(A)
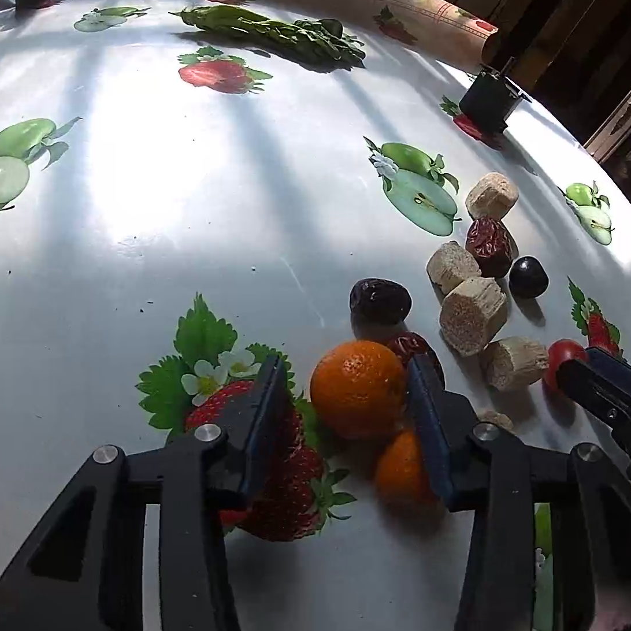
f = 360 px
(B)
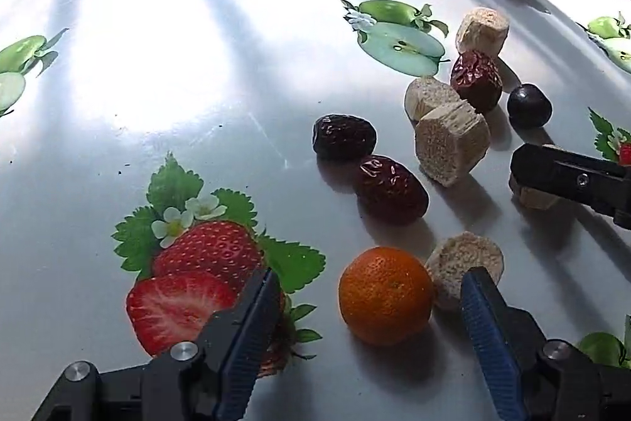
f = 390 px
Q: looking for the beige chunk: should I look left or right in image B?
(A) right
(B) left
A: A
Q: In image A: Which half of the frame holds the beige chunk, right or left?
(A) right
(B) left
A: A
